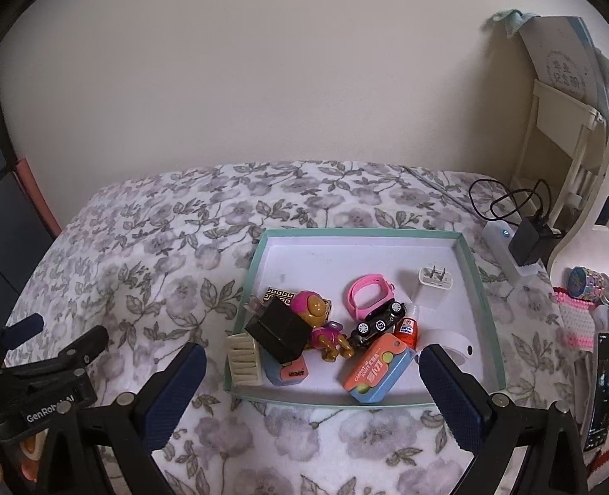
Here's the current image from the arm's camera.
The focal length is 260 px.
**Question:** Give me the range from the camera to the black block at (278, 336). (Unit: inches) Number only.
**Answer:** 8.2

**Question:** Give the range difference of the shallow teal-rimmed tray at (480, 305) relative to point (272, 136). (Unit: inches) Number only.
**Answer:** -12.6

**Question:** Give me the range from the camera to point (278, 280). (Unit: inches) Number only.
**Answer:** 13.2

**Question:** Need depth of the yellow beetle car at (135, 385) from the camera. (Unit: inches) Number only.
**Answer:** no yellow beetle car visible

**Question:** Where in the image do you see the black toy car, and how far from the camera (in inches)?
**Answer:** (378, 324), 9.5 inches

